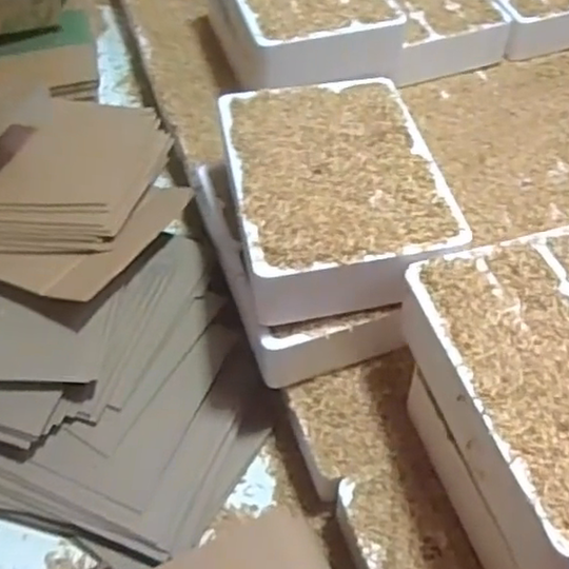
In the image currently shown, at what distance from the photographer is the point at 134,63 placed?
3.530 ft

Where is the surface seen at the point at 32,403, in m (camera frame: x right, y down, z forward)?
(-0.229, 0.105, 0.668)

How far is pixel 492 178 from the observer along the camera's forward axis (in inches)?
32.45

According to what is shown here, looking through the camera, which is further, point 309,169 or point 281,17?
point 281,17

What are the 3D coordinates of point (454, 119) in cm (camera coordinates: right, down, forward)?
(23.0, -22.3, 89.5)

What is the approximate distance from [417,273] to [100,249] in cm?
32.1

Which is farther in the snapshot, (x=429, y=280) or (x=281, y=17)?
(x=281, y=17)

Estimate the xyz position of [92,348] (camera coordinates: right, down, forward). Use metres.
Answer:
(-0.180, 0.057, 0.678)

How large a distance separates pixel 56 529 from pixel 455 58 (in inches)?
29.38

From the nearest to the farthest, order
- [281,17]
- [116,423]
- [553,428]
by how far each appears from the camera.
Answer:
[553,428], [116,423], [281,17]

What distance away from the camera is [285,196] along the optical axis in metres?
0.59

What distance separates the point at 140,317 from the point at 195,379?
0.08 m

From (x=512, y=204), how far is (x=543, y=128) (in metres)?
0.16

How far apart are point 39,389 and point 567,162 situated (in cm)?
66.4

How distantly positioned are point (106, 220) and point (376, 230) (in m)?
0.29

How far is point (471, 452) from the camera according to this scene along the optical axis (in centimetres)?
50.5

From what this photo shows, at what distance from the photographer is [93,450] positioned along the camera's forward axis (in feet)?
2.17

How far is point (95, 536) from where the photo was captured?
0.64 metres

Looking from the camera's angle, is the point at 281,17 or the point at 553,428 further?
the point at 281,17

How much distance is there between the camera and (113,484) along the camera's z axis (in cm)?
64.7

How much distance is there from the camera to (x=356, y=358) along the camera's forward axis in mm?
676

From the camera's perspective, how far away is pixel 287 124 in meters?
0.66

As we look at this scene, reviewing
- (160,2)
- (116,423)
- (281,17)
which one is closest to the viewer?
(116,423)
